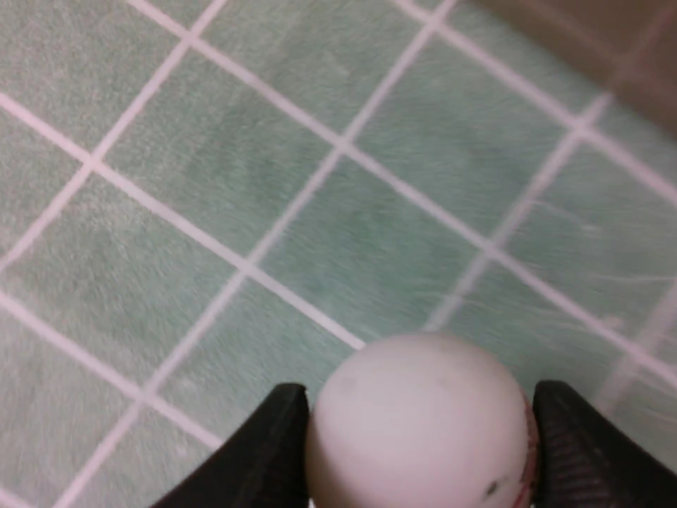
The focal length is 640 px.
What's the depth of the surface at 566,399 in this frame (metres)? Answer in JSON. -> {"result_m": 0.101}
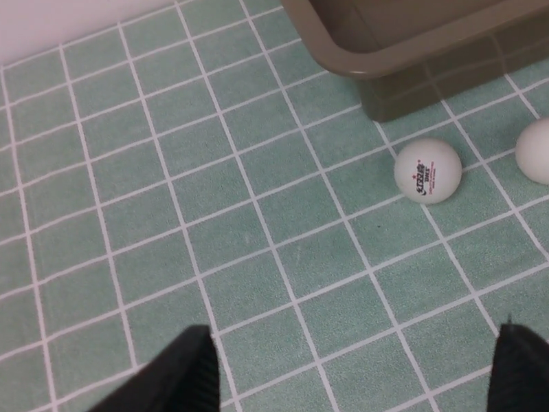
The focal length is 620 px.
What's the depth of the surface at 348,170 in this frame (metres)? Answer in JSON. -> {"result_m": 0.408}
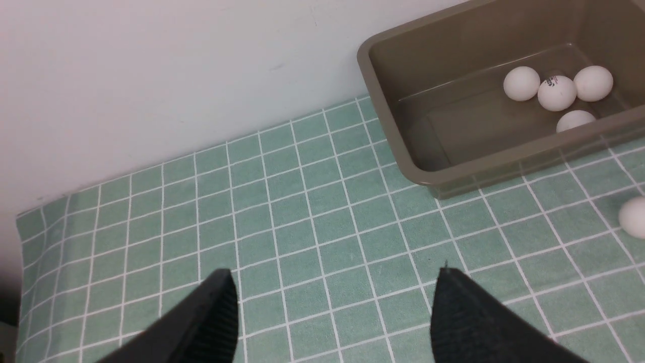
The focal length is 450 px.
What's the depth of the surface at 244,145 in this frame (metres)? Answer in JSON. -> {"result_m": 0.640}
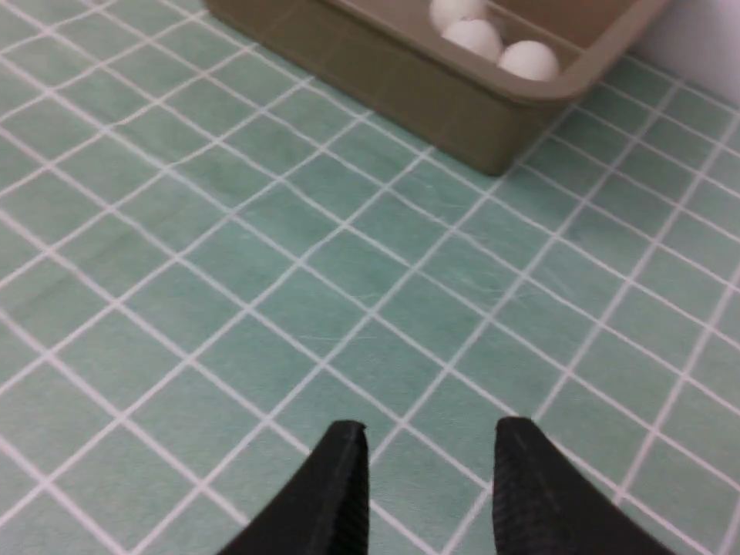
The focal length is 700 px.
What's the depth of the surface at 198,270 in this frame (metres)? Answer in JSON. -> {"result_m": 0.368}
